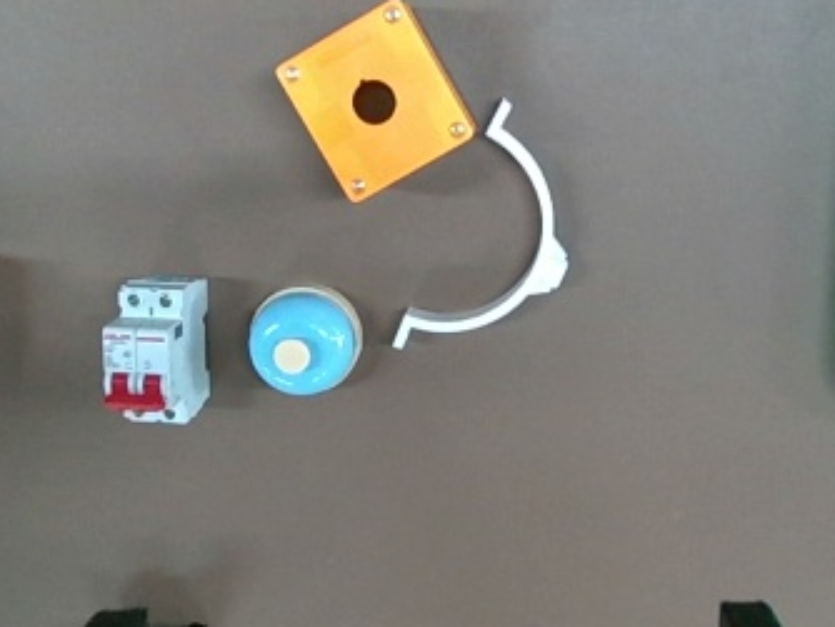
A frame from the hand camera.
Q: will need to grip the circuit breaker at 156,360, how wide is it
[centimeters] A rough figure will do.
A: Around 6 cm across.
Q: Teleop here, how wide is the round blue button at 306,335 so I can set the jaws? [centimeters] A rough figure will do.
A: About 6 cm, judging by the image.
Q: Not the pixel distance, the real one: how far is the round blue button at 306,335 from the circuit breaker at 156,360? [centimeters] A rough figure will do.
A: It comes to 8 cm.
